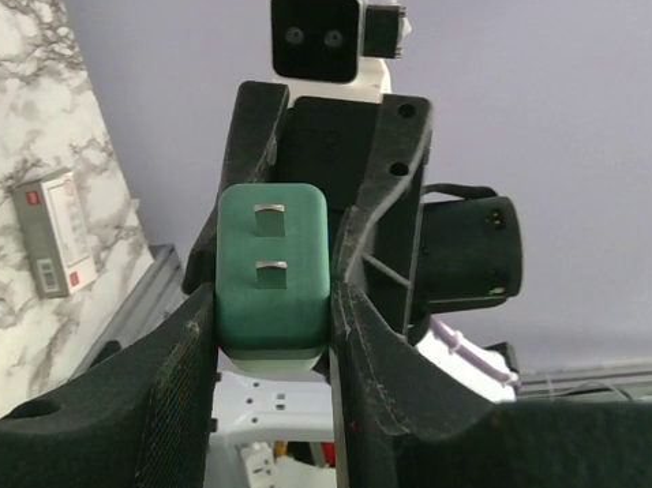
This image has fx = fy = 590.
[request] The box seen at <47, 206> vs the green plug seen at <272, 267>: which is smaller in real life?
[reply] the green plug
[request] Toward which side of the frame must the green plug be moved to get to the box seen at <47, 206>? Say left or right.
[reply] left
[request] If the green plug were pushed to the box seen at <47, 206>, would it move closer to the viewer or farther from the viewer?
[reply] farther
